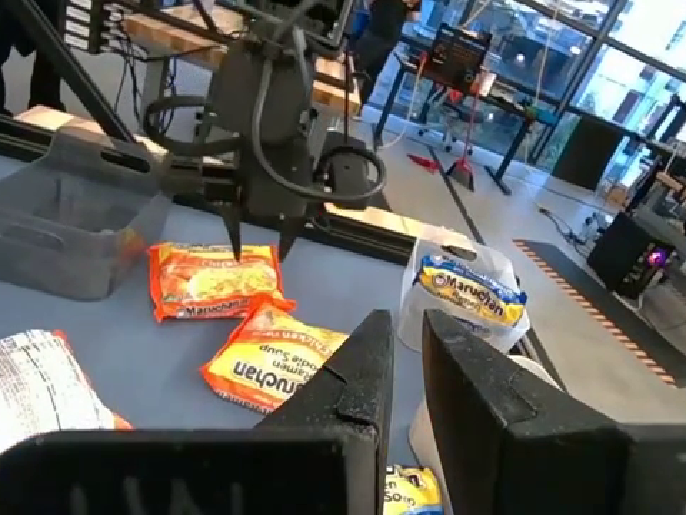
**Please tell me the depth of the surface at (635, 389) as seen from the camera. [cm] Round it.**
approx. 210 cm

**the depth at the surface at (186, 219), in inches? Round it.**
approx. 24 in

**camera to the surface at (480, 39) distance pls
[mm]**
approx. 3399 mm

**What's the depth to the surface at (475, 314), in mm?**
approx. 499 mm

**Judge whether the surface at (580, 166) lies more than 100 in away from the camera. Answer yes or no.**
yes

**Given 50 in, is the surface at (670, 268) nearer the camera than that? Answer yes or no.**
no

